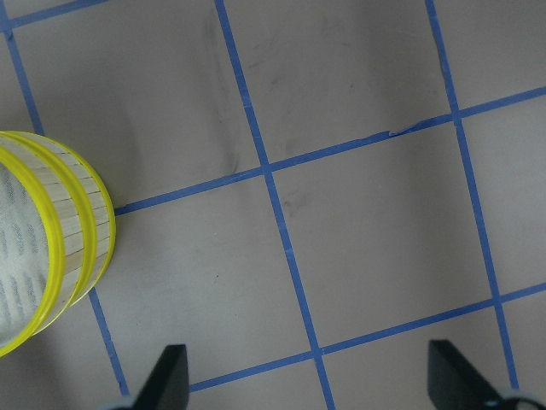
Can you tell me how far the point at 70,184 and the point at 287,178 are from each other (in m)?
0.23

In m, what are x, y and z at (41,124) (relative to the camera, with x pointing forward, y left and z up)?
(0.455, 0.274, 0.091)

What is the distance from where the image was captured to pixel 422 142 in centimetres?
47.6

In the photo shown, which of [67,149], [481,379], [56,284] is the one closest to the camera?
[481,379]

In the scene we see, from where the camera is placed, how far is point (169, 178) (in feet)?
1.53

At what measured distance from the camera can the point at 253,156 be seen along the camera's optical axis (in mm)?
469

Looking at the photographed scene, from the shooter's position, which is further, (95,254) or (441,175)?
(441,175)

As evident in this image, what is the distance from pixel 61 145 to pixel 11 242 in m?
0.12

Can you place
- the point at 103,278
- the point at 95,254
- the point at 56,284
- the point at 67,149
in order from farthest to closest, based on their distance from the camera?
1. the point at 103,278
2. the point at 67,149
3. the point at 95,254
4. the point at 56,284

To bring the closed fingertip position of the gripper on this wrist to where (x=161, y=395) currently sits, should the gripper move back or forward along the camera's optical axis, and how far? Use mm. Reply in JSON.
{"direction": "back", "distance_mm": 48}

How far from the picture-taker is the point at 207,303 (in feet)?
1.59

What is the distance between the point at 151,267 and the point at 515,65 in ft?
1.65

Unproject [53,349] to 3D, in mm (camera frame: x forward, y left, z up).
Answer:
(484, 278, -182)

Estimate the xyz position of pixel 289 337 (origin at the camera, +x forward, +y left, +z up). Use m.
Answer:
(0.495, -0.014, -0.170)

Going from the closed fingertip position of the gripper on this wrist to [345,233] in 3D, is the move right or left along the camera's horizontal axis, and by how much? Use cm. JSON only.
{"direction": "right", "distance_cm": 7.1}

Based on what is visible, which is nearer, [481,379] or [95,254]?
[481,379]

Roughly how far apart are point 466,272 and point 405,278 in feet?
0.26

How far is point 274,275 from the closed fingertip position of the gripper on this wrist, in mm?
328

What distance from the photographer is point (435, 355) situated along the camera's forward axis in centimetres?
13.8

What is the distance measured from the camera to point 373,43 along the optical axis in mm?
461

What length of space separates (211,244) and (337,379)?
237mm

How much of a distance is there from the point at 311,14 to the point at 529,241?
386mm

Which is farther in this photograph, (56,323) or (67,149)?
(56,323)

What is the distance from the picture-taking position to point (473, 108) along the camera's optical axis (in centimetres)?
47.4

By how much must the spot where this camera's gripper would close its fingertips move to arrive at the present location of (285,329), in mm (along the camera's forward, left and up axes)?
(334, 2, -98)

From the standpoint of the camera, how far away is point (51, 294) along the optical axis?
345 millimetres

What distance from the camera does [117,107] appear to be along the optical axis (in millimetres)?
457
